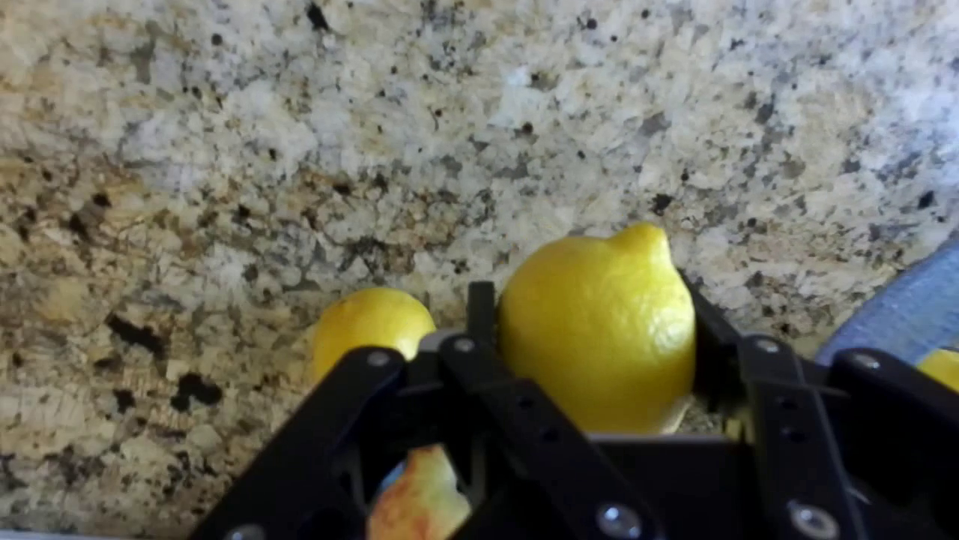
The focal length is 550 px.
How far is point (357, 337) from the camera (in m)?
0.224
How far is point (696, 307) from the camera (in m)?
0.148
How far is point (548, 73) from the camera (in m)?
0.231
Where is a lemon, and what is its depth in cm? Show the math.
Location: (377, 317)
Edge pixels: (313, 342), (429, 314)
Span in pixels = √((429 - 313)² + (342 - 314)²) = 119 px
Real span ≈ 5.1 cm
Distance from the camera = focal length · real span / span in pixels = 550 · 5.1 / 119 = 23.6 cm
